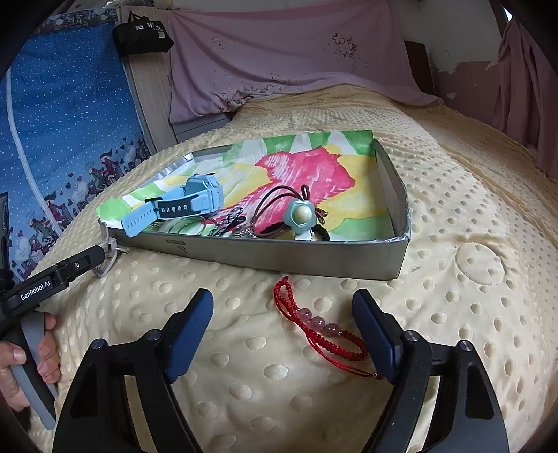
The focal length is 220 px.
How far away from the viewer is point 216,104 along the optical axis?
1.094 meters

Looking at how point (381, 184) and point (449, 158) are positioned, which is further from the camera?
point (449, 158)

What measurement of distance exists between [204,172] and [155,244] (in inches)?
8.39

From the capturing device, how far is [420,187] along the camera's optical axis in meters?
0.201

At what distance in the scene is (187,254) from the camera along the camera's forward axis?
167 millimetres

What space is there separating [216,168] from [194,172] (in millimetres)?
47

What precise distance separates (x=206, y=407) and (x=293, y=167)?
0.959 ft

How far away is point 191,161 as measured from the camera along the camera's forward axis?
0.386m

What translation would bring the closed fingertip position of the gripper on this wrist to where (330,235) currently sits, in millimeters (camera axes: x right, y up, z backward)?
(38, 37, -38)

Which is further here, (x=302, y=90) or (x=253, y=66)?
(x=253, y=66)

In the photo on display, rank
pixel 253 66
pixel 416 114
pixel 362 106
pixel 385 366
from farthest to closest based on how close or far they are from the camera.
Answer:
pixel 253 66, pixel 416 114, pixel 362 106, pixel 385 366

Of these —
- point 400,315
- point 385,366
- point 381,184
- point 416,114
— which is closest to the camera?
point 385,366

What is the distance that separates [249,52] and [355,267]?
1.643 metres

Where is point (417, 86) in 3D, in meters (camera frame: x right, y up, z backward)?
(0.950, 1.033, -0.987)

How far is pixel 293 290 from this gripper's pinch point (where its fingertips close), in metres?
0.008

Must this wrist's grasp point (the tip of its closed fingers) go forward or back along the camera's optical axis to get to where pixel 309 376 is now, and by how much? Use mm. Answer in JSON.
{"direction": "back", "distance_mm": 43}

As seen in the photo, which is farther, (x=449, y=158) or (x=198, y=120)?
(x=198, y=120)

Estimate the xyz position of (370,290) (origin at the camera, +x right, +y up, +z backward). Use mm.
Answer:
(55, -33, -120)

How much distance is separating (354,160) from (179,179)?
0.969ft

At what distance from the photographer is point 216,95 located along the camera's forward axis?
1081 mm

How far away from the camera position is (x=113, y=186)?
1.391 ft

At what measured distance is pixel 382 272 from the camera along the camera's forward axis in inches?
4.71

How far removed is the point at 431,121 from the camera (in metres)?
0.690

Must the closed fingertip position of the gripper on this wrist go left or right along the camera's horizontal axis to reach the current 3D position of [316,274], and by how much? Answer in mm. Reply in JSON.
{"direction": "right", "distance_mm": 22}

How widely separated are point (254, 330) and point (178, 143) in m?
1.572

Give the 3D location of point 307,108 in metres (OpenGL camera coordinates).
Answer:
(0.115, 0.548, -0.808)

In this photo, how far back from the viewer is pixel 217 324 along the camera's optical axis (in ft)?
0.393
